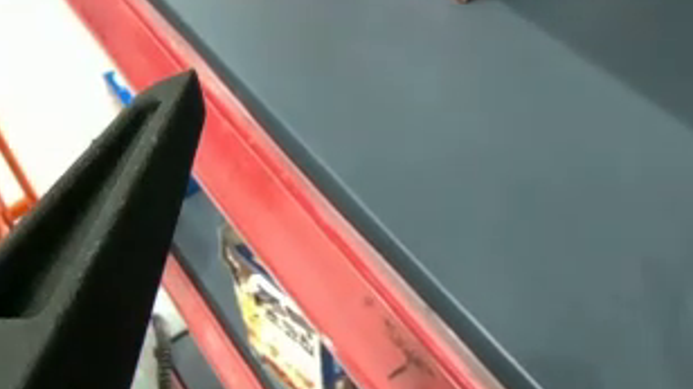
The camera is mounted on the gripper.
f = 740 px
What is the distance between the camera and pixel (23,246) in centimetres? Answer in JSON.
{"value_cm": 9.0}
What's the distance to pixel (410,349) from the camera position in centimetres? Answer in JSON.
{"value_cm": 23.9}
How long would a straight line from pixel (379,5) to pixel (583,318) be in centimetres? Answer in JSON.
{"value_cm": 17.9}
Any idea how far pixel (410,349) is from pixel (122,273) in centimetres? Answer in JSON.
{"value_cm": 15.6}
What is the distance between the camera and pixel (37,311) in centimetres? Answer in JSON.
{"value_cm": 8.7}
